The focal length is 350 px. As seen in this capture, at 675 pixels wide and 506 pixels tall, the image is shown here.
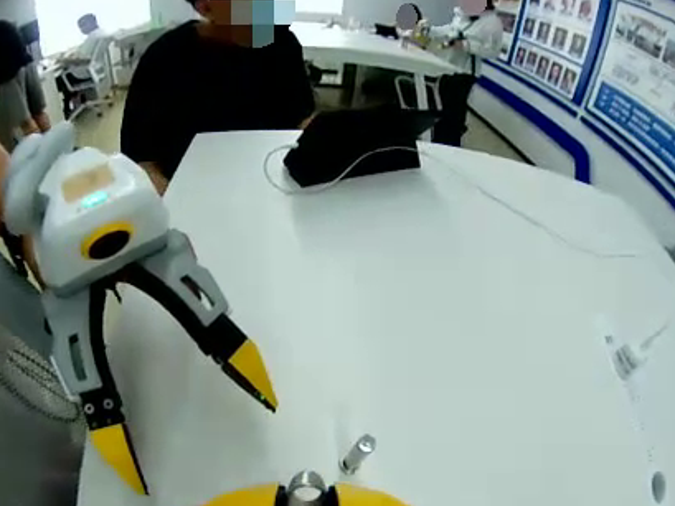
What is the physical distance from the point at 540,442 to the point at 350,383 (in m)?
0.19

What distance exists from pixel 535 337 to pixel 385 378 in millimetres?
194

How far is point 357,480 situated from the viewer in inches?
8.36

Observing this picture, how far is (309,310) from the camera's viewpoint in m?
0.33

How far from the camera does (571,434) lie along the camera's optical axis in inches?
10.02

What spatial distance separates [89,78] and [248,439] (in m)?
3.76

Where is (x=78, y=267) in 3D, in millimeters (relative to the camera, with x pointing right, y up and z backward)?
(-125, -1, -136)

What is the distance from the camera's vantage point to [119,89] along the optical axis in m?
3.16

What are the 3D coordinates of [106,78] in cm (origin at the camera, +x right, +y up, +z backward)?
(-233.0, 202.8, -277.3)

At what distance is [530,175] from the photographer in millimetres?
677

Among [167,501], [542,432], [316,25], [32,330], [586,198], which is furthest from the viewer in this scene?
[316,25]

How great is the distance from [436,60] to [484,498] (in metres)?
2.20

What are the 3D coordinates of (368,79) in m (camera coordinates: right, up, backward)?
(0.252, 1.309, -2.374)

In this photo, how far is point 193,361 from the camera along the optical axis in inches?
10.51

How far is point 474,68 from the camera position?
1.80m

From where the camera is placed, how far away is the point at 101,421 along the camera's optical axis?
14.1 cm

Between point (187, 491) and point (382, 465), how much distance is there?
14.8 centimetres

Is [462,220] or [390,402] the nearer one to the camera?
[390,402]

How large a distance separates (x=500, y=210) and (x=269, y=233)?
373 millimetres

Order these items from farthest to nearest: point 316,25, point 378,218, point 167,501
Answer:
point 316,25, point 378,218, point 167,501

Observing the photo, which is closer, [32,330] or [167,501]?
[167,501]

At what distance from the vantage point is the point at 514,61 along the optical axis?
8.669 feet

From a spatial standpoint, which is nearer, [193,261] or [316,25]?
[193,261]
